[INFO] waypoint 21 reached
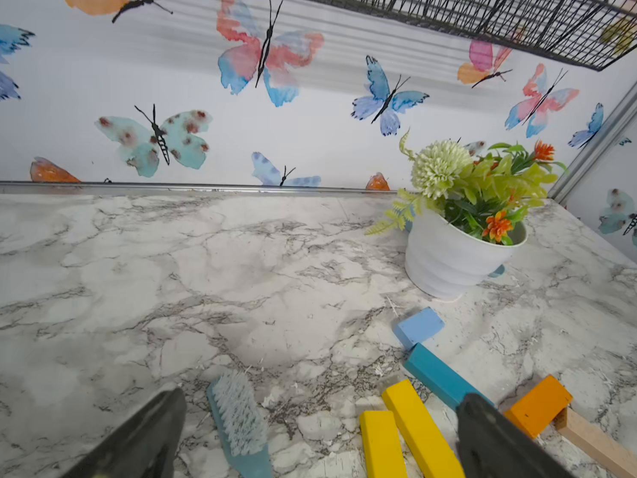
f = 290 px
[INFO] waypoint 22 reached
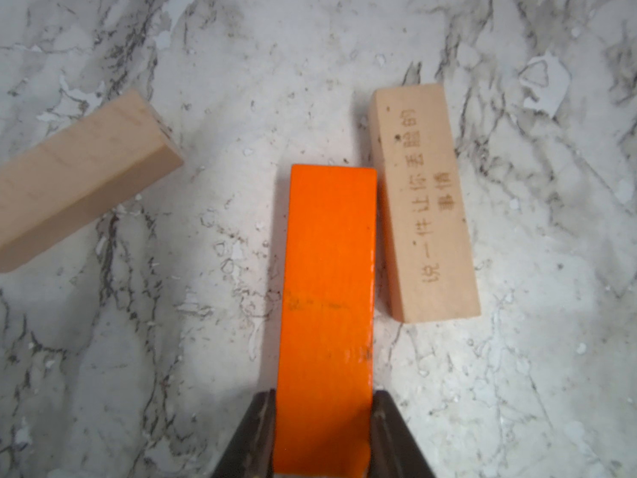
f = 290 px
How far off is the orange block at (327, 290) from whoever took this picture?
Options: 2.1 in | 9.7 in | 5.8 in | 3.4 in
3.4 in
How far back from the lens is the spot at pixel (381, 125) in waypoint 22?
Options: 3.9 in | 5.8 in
3.9 in
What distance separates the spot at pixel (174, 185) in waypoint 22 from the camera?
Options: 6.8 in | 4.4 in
4.4 in
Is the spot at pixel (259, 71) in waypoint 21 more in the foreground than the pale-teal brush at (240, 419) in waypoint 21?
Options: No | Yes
No
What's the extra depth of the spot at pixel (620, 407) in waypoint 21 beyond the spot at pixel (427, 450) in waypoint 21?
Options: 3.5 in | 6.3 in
3.5 in
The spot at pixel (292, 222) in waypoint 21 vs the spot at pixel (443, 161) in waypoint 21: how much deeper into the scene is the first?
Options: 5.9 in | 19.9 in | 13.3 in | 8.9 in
5.9 in
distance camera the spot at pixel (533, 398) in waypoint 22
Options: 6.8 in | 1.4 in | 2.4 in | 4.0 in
4.0 in
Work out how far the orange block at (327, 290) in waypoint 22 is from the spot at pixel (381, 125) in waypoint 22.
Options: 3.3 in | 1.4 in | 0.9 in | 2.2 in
2.2 in
